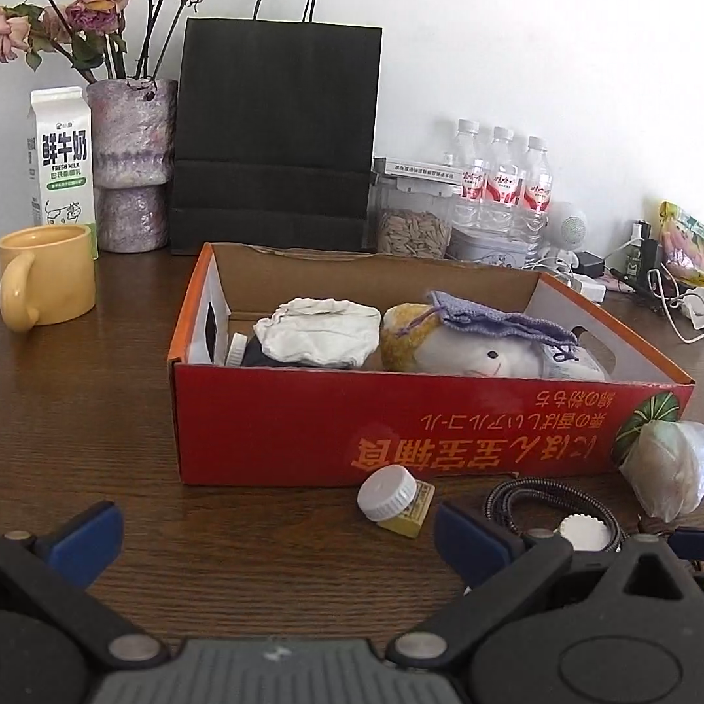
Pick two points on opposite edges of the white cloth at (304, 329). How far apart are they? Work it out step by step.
Actual size ~ 7.9 cm
Endpoints: (254, 325), (378, 337)
Size in the image = sqrt((378 - 254)**2 + (337 - 325)**2) = 125 px
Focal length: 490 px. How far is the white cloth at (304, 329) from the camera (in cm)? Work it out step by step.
Distance = focal length * actual size / size in the image = 490 * 7.9 / 125 = 31.0 cm
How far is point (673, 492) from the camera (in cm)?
20.5
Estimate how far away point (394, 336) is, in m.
0.32
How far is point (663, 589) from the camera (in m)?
0.06
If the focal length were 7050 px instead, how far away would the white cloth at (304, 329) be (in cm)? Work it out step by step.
Distance = focal length * actual size / size in the image = 7050 * 7.9 / 125 = 445.6 cm
